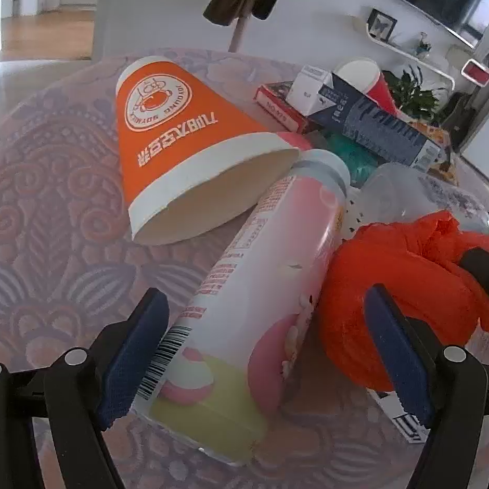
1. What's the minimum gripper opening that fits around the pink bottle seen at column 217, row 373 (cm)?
4.6cm.
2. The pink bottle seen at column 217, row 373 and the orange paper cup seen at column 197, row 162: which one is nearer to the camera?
The pink bottle.
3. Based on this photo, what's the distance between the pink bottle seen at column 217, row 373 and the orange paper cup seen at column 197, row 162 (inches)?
3.9in.
